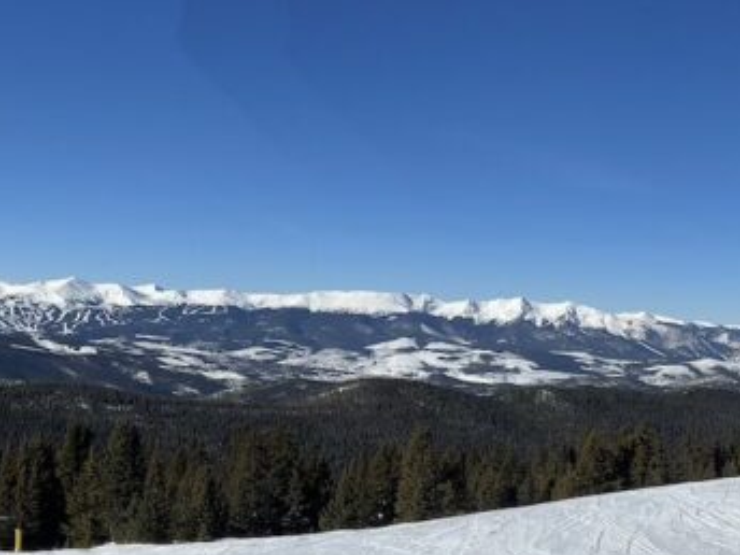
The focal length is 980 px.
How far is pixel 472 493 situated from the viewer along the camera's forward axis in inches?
2571

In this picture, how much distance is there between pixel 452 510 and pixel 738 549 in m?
48.8

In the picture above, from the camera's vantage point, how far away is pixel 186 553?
53.6 feet

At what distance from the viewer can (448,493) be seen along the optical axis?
62182 mm

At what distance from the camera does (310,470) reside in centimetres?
6384

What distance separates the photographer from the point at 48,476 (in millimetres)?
53909

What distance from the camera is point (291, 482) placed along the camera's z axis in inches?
2335

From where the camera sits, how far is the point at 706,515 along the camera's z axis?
19.1 metres

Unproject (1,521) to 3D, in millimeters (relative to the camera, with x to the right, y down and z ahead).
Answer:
(-21042, 14269, 52721)

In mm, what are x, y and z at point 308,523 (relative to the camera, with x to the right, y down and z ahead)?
(-4087, 15215, 60521)

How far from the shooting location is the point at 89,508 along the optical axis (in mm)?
54140

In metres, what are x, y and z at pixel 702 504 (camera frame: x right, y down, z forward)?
(5.87, 4.37, 20.74)

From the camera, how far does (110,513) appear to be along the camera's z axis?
53545 millimetres
